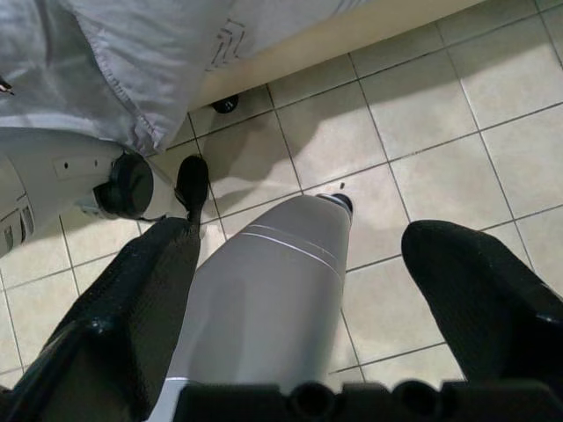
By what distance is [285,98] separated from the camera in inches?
27.77

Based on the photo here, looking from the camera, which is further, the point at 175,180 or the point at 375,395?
the point at 175,180

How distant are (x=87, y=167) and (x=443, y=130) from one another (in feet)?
1.97

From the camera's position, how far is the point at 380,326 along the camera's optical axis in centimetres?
68.2

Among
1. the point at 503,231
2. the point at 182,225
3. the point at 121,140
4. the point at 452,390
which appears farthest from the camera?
the point at 503,231

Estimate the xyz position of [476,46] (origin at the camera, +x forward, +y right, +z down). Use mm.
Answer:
(669, 367, -303)

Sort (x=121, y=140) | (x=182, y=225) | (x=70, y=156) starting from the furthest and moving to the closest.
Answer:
(x=121, y=140) → (x=70, y=156) → (x=182, y=225)

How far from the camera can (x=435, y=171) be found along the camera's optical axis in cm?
67.6

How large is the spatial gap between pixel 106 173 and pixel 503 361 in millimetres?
420

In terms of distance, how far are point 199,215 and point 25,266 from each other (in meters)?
0.43

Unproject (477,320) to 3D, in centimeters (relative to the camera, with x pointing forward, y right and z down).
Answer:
(7.2, 4.0, 2.3)

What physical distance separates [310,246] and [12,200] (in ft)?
0.74

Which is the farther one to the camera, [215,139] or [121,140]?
[215,139]

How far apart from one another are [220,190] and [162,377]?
662 millimetres

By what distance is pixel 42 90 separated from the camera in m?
0.38

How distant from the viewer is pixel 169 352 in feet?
0.26

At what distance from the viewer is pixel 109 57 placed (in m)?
0.33

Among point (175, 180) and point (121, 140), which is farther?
point (175, 180)

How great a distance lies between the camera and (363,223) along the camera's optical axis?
69.4 centimetres

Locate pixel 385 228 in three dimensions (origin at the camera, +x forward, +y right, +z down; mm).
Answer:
(687, 202, 39)

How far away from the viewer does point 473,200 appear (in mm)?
666

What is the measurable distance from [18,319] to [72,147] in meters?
0.66

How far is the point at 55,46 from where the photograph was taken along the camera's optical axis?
14.20 inches
